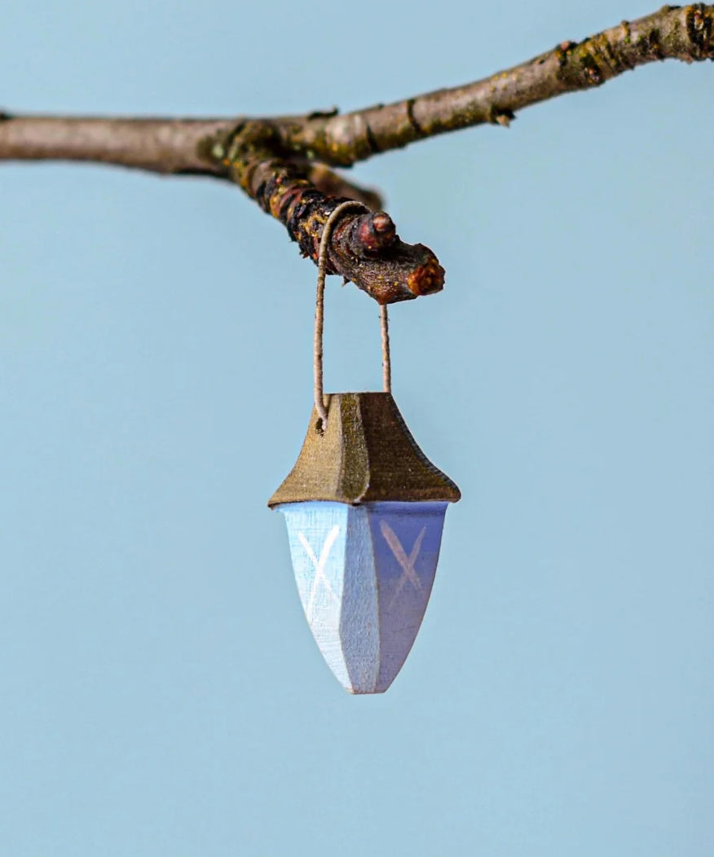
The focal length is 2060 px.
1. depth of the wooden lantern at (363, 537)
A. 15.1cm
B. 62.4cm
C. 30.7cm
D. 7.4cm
C. 30.7cm
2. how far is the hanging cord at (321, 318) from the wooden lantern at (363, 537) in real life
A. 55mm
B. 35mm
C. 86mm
B. 35mm
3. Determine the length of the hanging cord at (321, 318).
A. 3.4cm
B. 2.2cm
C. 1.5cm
A. 3.4cm
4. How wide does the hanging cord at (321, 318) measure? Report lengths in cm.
1.1cm.
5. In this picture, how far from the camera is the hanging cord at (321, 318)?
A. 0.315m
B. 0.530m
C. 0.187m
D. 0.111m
A. 0.315m
